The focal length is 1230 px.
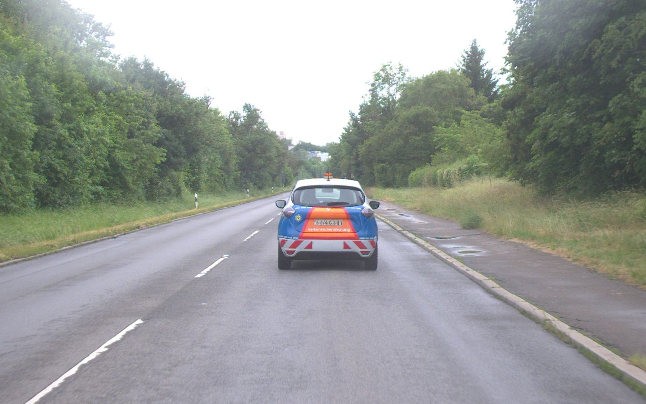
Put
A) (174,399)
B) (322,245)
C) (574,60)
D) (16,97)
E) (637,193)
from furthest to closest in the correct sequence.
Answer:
(16,97) > (574,60) > (637,193) > (322,245) > (174,399)

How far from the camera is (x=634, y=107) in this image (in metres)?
31.6

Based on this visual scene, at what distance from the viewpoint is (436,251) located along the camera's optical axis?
26.2 m

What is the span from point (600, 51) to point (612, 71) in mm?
1054

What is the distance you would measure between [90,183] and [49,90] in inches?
257

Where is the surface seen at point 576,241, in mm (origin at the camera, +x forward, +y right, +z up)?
(25102, 5180, -797)

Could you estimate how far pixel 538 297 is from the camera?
51.5 feet

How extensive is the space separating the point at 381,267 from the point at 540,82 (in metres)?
25.0

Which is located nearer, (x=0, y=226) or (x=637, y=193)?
(x=637, y=193)

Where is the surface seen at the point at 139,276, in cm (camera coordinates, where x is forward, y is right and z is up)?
(1964, -292, -119)

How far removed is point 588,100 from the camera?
110 ft

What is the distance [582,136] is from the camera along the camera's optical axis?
33.7m

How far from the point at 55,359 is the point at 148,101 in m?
53.0

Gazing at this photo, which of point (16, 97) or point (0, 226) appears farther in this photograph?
point (16, 97)

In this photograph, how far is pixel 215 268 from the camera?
2066 centimetres

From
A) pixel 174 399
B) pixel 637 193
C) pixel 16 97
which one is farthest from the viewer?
pixel 16 97

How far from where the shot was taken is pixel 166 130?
62.6 meters

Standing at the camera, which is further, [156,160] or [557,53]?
[156,160]

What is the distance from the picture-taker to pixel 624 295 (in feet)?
51.4

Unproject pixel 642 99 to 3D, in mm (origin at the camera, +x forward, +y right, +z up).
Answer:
(31812, 8264, 2648)

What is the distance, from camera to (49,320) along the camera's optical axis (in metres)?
13.8

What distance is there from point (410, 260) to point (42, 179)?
86.1 feet

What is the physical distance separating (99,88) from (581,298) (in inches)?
1679
